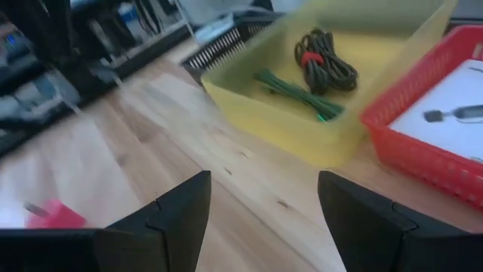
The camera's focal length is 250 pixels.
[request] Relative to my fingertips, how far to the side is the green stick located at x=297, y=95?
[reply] right 5.5 centimeters
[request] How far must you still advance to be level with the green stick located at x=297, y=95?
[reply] 20.1 centimeters
